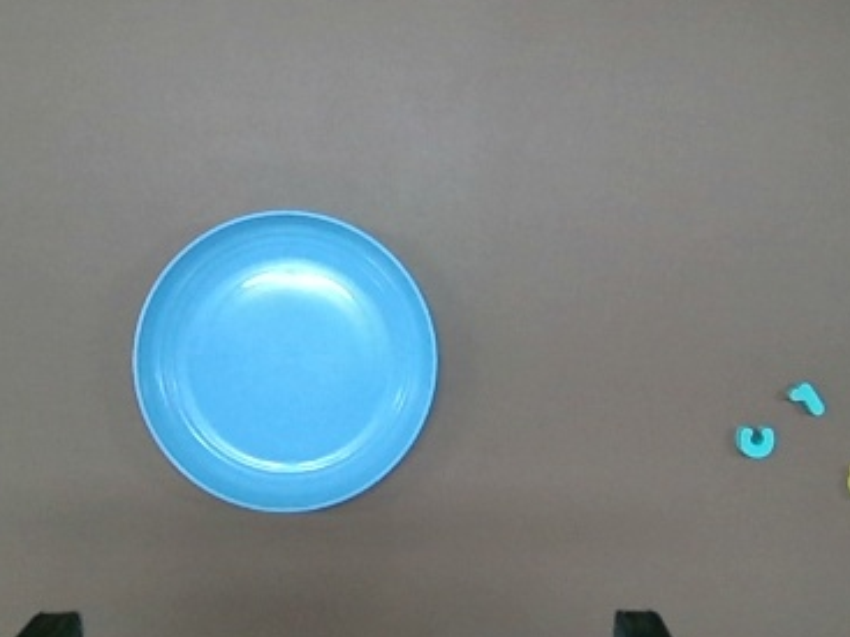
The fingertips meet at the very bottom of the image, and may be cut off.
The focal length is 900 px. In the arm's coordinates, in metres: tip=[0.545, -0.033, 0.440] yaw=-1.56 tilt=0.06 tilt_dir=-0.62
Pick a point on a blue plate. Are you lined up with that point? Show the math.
Blue plate: pixel (286, 339)
Spot straight below the gripper: (369, 359)
Offset right in the picture ≈ -0.056 m
Offset up in the picture ≈ 0.016 m
Picture right, in the arm's axes = (cos(yaw), sin(yaw)) = (cos(-1.56), sin(-1.56)) = (0.011, -1.000)
Picture up, in the arm's axes = (-sin(yaw), cos(yaw)) = (1.000, 0.011)
Move = offset right × picture right + offset up × picture up = -0.056 × (0.011, -1.000) + 0.016 × (1.000, 0.011) = (0.015, 0.056) m
New position = tip + move = (0.545, -0.033) + (0.015, 0.056) = (0.560, 0.023) m
Distance to move = √(0.015² + 0.056²) = 0.058 m
Lined up (within 0.02 m)? 0.058 ≥ 0.02, so no
